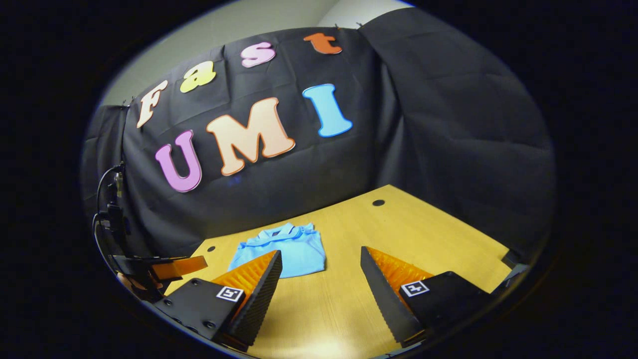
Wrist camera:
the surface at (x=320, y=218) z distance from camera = 658 mm.
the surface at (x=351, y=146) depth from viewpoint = 728 mm.
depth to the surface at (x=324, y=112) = 667 mm.
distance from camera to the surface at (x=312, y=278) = 351 mm.
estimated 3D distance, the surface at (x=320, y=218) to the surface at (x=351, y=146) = 398 mm.
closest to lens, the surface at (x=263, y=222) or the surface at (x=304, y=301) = The surface at (x=304, y=301).
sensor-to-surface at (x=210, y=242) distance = 646 mm.
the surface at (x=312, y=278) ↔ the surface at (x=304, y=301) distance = 82 mm.
